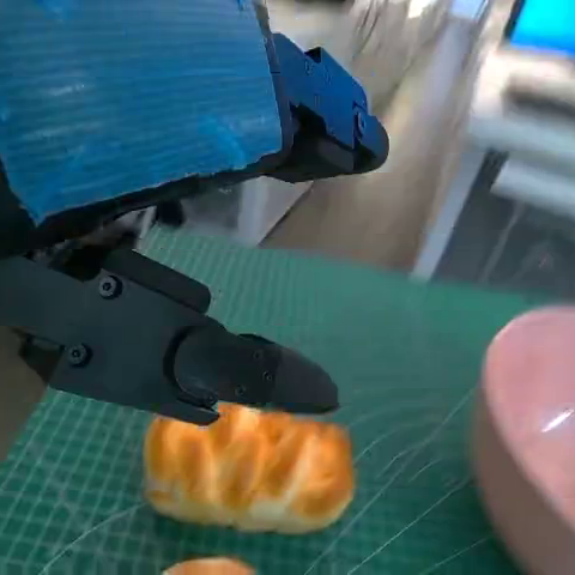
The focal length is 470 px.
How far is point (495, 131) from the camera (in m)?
0.675
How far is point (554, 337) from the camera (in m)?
0.312
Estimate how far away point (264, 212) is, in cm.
116.9
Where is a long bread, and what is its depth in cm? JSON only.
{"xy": [248, 468], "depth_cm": 22.6}
